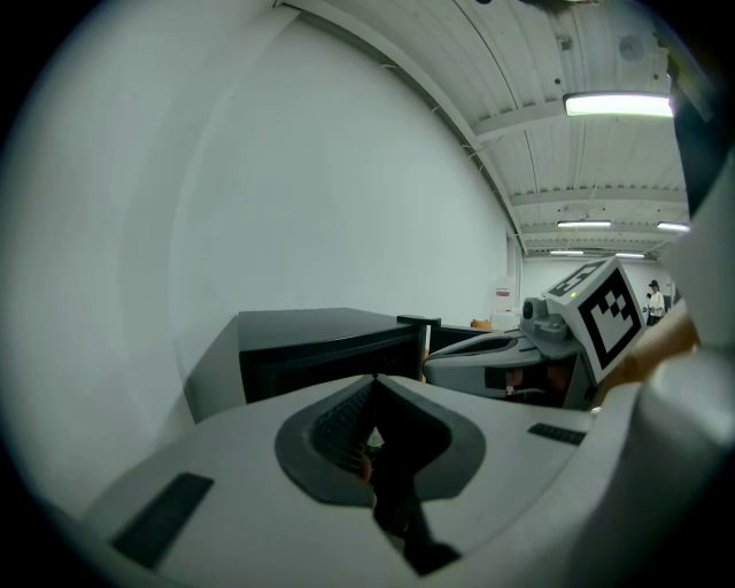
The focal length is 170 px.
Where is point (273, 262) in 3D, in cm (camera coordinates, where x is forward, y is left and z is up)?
(49.2, 30.0, 8.7)

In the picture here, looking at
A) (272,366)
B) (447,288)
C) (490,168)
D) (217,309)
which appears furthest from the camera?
(490,168)

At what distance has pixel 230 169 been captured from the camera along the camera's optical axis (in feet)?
1.206

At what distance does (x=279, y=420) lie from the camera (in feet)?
0.169

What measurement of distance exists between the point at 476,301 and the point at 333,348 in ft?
5.904

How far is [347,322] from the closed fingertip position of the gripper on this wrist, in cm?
28.2

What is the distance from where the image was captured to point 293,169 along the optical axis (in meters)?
0.495

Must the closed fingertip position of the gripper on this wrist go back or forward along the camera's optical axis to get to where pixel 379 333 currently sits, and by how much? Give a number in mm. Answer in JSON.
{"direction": "forward", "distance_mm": 198}

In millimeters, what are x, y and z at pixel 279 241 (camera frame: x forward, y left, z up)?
(498, 287, 154)

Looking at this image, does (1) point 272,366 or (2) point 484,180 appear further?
(2) point 484,180

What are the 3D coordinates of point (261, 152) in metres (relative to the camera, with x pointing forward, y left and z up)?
(0.416, 0.356, 0.449)

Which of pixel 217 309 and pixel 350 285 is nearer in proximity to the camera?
pixel 217 309

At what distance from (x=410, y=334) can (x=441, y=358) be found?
23.3 centimetres

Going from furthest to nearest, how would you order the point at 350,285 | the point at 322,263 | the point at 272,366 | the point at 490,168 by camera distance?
1. the point at 490,168
2. the point at 350,285
3. the point at 322,263
4. the point at 272,366

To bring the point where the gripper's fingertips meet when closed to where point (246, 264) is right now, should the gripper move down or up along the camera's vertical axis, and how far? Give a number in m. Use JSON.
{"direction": "up", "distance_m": 0.129}

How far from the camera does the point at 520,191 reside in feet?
7.279

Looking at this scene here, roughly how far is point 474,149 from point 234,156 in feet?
7.211

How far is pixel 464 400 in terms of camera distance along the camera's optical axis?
68 millimetres

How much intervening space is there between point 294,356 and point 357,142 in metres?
0.877

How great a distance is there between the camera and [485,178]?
6.255 ft

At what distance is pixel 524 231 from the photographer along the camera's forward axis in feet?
10.931

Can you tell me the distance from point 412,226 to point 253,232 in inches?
30.10

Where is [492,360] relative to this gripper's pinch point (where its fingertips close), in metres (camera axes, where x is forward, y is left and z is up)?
(0.002, -0.085, 0.000)

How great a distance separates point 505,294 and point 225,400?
272.7 centimetres

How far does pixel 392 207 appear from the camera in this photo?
2.630ft

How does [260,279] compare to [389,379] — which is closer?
[389,379]

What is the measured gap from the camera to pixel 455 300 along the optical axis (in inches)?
51.03
